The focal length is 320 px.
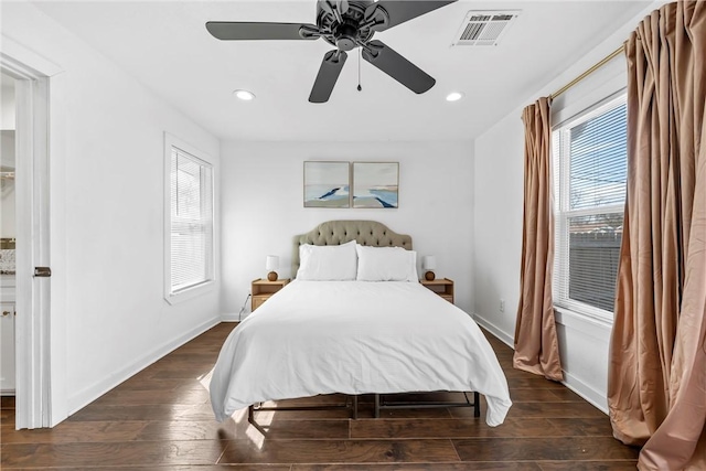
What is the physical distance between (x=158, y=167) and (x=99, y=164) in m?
0.72

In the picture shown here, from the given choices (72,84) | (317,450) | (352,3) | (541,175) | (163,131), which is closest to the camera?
(352,3)

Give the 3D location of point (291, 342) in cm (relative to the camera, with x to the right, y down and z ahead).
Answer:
(-36, 64, 192)

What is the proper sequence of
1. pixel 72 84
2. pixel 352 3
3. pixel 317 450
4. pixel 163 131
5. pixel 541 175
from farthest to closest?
pixel 163 131 → pixel 541 175 → pixel 72 84 → pixel 317 450 → pixel 352 3

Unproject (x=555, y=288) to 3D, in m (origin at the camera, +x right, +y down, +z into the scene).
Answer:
(1.68, 0.44, 2.68)

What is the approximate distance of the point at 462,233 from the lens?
4.34 m

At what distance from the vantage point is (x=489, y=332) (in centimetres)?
381

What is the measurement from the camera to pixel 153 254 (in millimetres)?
3004

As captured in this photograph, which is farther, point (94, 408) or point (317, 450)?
point (94, 408)

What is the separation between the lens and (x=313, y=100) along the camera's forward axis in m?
2.25

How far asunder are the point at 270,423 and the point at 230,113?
2.91 metres

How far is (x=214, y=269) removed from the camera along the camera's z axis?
4.18 m

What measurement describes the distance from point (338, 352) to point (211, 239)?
2.85m

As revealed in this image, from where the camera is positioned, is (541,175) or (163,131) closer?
(541,175)

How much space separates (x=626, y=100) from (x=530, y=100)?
1.05 meters

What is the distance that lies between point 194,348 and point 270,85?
2668 millimetres

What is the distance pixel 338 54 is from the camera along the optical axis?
1.74 m

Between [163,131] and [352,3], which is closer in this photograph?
[352,3]

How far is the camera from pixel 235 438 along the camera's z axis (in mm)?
1876

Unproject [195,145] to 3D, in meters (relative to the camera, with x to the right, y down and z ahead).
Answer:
(-1.81, -1.04, 3.71)

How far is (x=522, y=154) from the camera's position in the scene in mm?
3139

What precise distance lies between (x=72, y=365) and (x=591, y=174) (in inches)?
150

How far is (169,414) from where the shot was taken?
2111 millimetres
